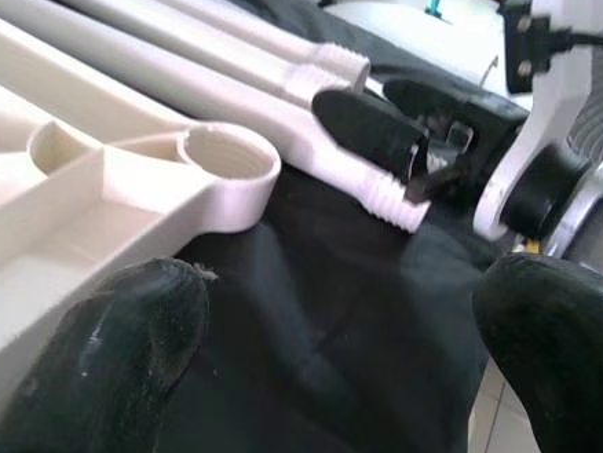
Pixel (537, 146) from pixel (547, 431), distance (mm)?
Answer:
Pixel (547, 431) lies at a distance from pixel (537, 146) of about 211 mm.
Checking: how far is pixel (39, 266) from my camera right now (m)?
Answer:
Pixel (39, 266) sits 0.235 m from the camera.
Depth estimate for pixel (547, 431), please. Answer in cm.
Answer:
From where the picture was taken, pixel (547, 431) is about 7.9 cm away.
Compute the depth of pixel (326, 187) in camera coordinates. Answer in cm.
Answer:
In camera coordinates, pixel (326, 187) has a depth of 36.7 cm.
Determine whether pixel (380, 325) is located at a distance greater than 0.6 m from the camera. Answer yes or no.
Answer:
no
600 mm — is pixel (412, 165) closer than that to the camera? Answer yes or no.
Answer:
yes
